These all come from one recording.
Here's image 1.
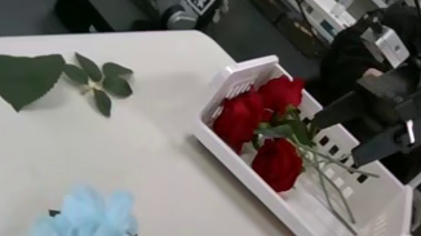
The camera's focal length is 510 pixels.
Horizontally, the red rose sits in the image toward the right.
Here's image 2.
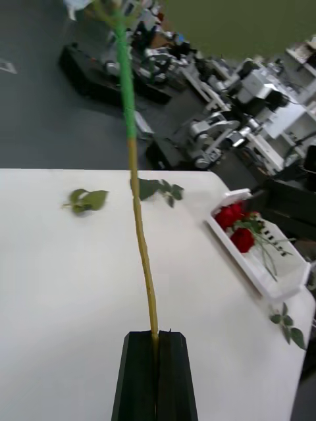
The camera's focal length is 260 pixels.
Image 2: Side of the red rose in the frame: right.
